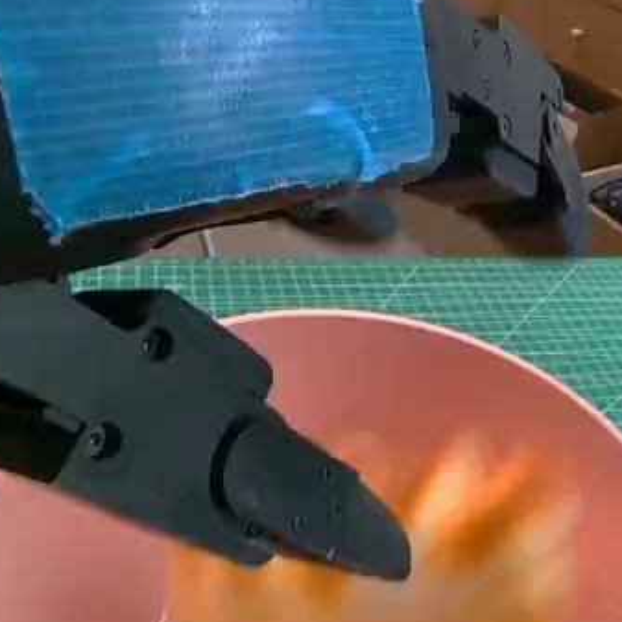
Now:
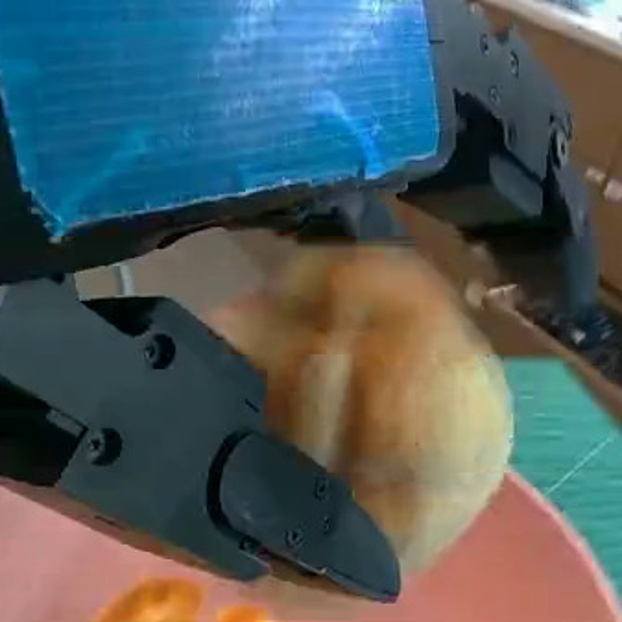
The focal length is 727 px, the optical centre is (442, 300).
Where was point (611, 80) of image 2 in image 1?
out of view
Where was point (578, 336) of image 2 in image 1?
out of view
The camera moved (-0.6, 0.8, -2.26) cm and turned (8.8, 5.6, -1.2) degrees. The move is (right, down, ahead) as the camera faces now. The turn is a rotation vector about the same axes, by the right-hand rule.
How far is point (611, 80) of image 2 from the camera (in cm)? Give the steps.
Same point in image 1: out of view, so can't triangulate
Estimated depth ≈ 177.5 cm
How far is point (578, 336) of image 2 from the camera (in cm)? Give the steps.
Same point in image 1: out of view, so can't triangulate
Estimated depth ≈ 169.0 cm
